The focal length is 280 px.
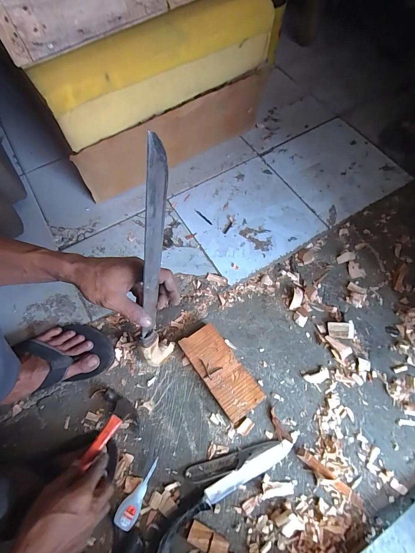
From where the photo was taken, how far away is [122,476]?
479 millimetres

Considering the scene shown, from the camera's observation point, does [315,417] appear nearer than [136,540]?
No

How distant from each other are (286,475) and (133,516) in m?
0.263

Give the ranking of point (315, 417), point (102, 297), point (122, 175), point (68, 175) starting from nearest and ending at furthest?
point (102, 297)
point (315, 417)
point (122, 175)
point (68, 175)

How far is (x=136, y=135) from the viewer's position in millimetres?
602

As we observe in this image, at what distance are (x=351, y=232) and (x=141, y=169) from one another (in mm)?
527

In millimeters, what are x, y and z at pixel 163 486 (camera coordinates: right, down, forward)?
(-77, 361, 477)

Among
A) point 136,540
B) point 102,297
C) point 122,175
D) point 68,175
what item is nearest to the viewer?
point 102,297

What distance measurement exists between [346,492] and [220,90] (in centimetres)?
83.2

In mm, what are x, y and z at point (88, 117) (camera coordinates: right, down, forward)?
(-226, -301, 524)

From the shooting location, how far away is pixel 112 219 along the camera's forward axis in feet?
2.295

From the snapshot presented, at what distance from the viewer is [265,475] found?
0.482 meters

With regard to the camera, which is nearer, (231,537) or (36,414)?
(231,537)

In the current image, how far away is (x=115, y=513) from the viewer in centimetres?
44.8

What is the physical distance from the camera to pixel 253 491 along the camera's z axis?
1.560 ft

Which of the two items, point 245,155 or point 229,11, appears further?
point 245,155

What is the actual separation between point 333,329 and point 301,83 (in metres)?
0.770

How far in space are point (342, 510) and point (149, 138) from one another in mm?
610

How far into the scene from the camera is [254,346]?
585 millimetres

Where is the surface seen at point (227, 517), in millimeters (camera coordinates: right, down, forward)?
(32, 397, 460)

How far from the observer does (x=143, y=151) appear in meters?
0.618

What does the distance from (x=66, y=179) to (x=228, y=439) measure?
0.743 meters

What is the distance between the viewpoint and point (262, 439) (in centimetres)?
51.0
